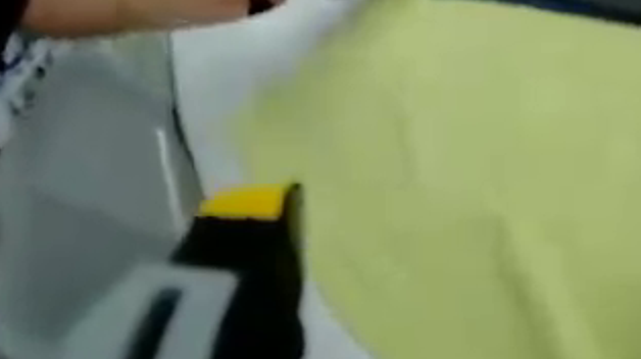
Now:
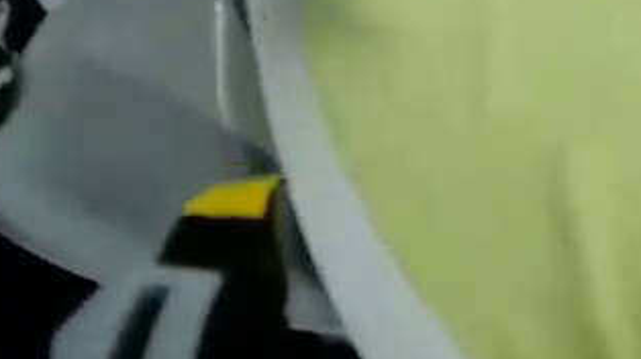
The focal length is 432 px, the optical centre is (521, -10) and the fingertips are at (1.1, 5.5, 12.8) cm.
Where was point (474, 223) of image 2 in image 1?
[432, 302]
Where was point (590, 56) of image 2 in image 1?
[509, 123]
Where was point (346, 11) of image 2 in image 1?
[270, 121]
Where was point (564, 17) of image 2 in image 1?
[478, 91]
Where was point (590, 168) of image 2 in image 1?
[531, 231]
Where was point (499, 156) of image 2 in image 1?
[441, 235]
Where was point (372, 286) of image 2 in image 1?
out of view
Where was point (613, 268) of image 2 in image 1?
[577, 319]
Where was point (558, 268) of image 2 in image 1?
[523, 330]
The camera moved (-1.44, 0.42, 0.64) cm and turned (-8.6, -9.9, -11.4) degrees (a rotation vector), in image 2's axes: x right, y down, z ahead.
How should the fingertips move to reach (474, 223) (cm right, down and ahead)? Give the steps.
Match in image 1: (432, 302)
Lens distortion: too large to triangulate
Depth by eye ~ 16.8 cm
Right of the camera ~ -2.1 cm
Down from the camera ~ 10.1 cm
From the fingertips = (right, down, depth) - fingertips = (-2.1, 10.1, 16.8) - (1.1, 5.5, 12.8) = (-3.2, 4.6, 4.0) cm
Between the fingers? no
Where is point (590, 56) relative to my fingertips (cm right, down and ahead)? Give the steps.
Match in image 1: (509, 123)
Lens distortion: too large to triangulate
Depth by eye ~ 22.0 cm
Right of the camera = (x - centre x) * depth / focal length = (590 - 521) * 22.0 / 432 = 3.5 cm
Down from the camera = (y - centre y) * depth / focal length = (56 - (-10)) * 22.0 / 432 = 3.4 cm
From the fingertips = (right, down, depth) - fingertips = (3.5, 3.4, 22.0) - (1.1, 5.5, 12.8) = (2.4, -2.1, 9.2) cm
Between the fingers? no
